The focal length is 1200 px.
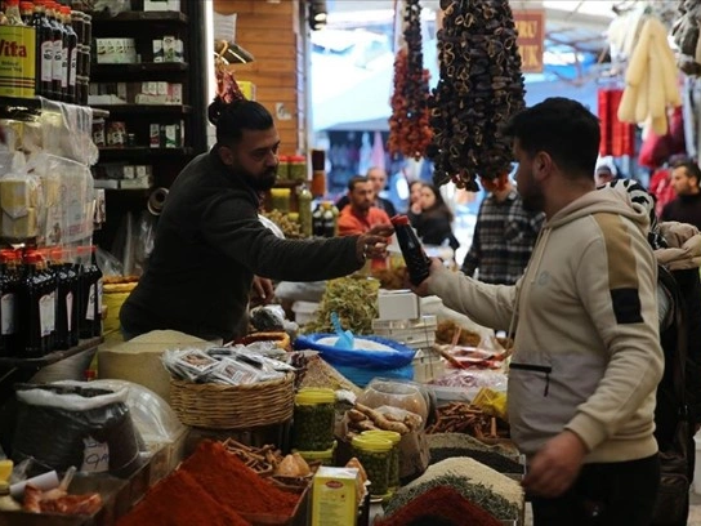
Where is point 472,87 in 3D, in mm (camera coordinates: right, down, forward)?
(575, -831, 5667)

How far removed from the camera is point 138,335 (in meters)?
4.67

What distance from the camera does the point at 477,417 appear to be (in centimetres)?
505

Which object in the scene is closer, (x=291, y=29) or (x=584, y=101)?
(x=291, y=29)

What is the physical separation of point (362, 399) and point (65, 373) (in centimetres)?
109

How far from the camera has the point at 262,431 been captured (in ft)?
12.5

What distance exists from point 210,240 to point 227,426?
0.89 meters

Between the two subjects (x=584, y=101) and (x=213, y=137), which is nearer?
(x=213, y=137)

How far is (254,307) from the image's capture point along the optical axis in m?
6.57

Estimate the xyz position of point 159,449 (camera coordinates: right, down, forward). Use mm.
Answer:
(-550, 536, 3476)

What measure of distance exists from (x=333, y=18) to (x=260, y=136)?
35.5 ft

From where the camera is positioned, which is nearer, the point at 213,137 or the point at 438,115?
the point at 438,115

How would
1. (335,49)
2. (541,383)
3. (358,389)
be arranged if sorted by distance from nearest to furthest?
(541,383)
(358,389)
(335,49)

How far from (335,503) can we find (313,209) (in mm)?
7046

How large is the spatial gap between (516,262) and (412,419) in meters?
4.28

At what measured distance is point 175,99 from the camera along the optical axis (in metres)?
6.78

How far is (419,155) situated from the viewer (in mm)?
9997

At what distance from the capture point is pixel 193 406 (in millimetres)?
3732

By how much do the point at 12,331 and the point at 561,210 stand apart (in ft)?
5.11

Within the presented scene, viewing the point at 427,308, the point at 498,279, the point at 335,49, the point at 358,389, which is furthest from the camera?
the point at 335,49

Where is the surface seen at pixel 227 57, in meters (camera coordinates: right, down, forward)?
(-0.79, -1.32, 7.77)

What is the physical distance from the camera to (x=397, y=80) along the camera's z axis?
1056 centimetres

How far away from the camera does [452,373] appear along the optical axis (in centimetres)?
581
